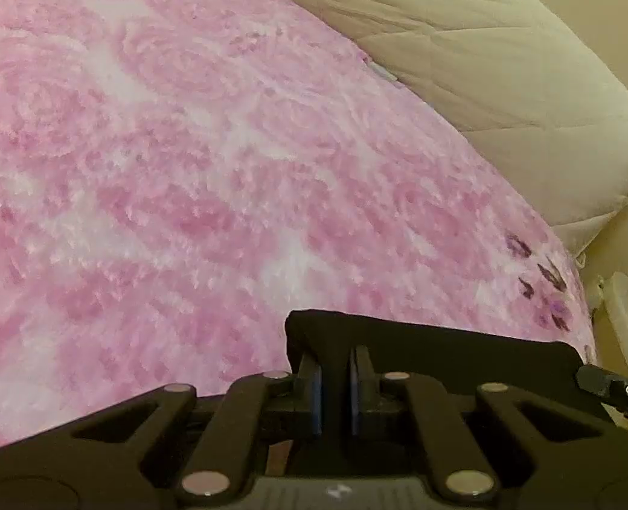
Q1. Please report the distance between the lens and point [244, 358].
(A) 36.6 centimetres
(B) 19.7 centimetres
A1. B

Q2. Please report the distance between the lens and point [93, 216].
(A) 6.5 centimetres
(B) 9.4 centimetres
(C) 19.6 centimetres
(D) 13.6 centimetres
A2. C

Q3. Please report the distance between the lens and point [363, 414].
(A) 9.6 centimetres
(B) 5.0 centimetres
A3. A

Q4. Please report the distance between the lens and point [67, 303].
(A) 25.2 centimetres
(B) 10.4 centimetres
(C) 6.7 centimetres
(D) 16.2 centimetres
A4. D

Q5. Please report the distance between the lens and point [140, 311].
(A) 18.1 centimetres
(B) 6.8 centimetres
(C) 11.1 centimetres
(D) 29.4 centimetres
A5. A

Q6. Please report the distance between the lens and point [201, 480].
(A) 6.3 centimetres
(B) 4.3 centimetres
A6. A

